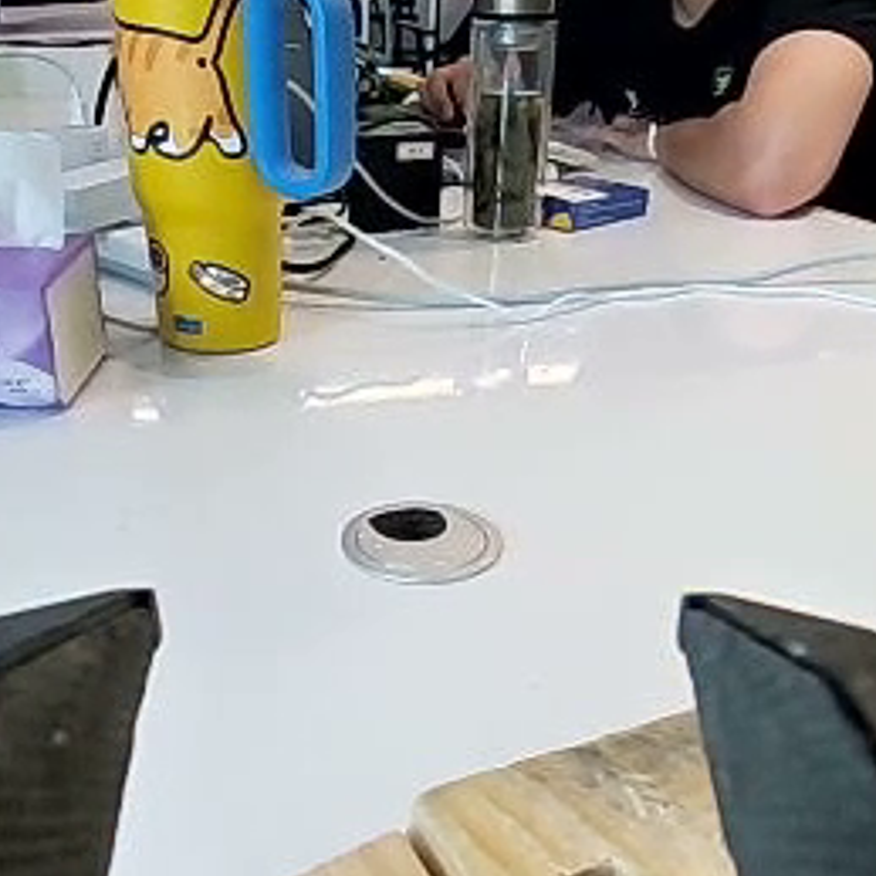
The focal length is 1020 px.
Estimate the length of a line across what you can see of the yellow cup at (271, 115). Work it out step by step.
Real size ≈ 11.2 cm
Endpoints: (130, 128), (353, 108)
Apparent size = √((353 - 130)² + (128 - 108)²) = 224 px
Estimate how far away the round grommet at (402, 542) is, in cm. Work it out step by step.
Real size ≈ 5.7 cm
Endpoints: (343, 542), (502, 542)
Apparent size = 502 - 343 = 159 px
Distance = focal length × real size / apparent size = 1020 × 5.7 / 159 = 36.6 cm
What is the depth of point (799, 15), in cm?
88.2
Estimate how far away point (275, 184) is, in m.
0.501
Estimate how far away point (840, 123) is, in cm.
86.1
